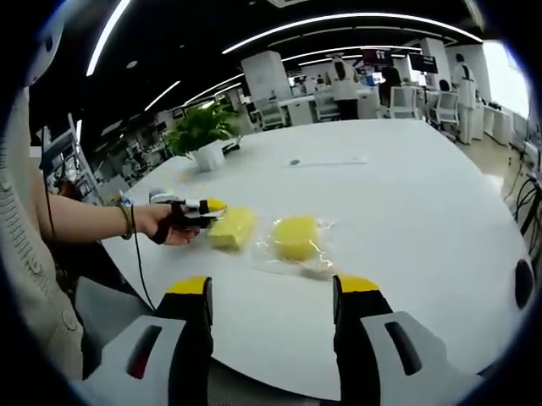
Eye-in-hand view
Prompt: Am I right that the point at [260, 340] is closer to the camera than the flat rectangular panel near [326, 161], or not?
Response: Yes

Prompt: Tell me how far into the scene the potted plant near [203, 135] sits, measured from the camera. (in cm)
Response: It's roughly 73.9 cm from the lens.

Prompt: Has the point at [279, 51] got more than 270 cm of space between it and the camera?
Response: Yes

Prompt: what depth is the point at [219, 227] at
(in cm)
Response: Close to 37.4 cm.

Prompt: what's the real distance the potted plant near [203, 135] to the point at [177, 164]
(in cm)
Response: It's about 74.9 cm.

